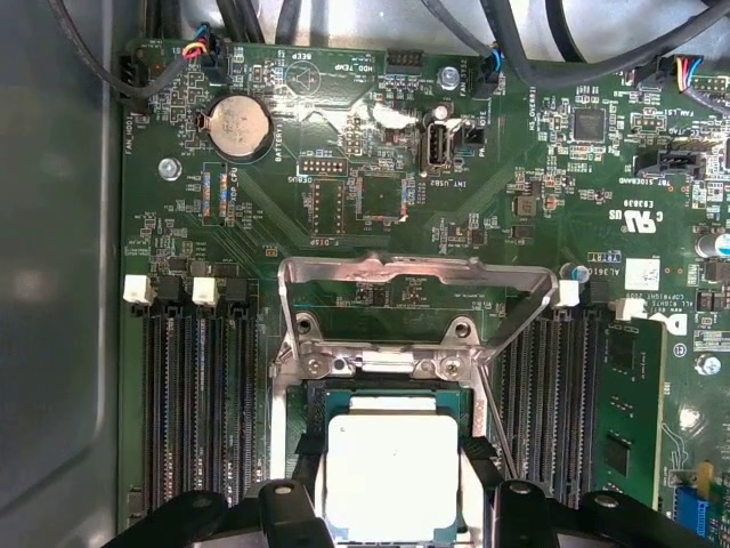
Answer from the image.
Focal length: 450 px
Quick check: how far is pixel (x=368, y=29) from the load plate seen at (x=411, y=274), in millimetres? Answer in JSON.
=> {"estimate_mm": 95}
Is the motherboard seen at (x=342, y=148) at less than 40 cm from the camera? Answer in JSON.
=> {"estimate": true}
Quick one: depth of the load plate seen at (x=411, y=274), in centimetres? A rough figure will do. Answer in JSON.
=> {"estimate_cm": 17}
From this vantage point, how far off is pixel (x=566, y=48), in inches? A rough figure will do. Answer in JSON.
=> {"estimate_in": 7}
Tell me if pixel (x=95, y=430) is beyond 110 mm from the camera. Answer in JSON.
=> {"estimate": true}
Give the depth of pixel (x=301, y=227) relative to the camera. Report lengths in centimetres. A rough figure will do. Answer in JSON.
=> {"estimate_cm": 16}
